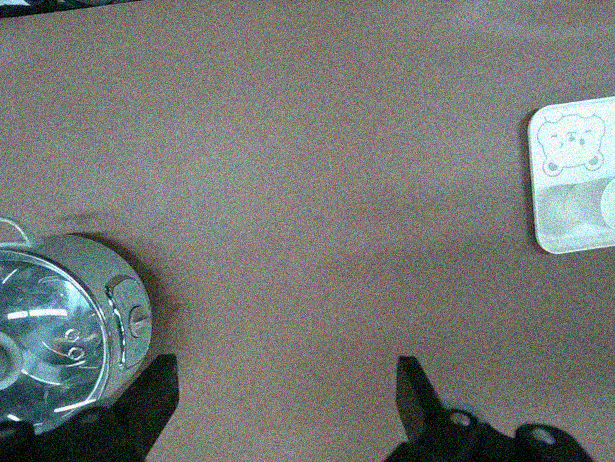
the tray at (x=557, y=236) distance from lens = 22.3 inches.
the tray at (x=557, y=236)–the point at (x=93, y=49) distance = 29.3 inches.
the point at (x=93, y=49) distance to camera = 21.0 inches.
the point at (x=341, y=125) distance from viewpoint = 21.6 inches.
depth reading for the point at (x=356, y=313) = 22.7 inches.
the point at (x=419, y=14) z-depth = 21.1 inches.
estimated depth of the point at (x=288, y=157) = 21.7 inches.
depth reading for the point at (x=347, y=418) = 23.4 inches.
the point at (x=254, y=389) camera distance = 23.1 inches.
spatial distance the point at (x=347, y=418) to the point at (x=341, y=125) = 18.0 inches.
